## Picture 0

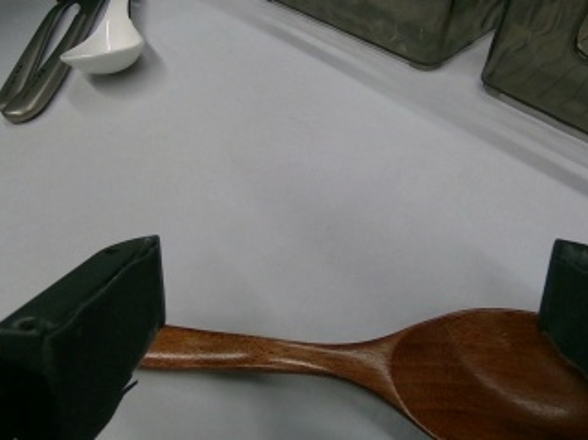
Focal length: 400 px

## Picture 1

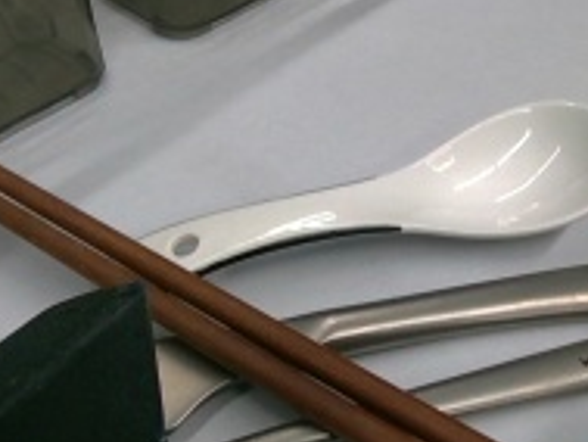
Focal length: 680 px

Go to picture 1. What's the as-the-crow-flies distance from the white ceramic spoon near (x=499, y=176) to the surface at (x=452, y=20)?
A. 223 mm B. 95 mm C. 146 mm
B. 95 mm
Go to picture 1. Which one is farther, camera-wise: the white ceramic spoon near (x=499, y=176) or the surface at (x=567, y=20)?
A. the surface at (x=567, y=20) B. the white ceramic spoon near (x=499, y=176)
A. the surface at (x=567, y=20)
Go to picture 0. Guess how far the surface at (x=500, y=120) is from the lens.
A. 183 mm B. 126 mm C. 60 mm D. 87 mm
A. 183 mm
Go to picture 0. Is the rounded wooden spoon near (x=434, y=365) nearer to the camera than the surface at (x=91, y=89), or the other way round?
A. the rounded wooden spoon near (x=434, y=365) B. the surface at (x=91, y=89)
A. the rounded wooden spoon near (x=434, y=365)
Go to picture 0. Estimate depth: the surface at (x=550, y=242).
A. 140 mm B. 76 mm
A. 140 mm
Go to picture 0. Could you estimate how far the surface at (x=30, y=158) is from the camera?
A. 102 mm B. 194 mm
B. 194 mm
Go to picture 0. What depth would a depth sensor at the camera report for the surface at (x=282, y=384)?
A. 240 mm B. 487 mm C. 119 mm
C. 119 mm
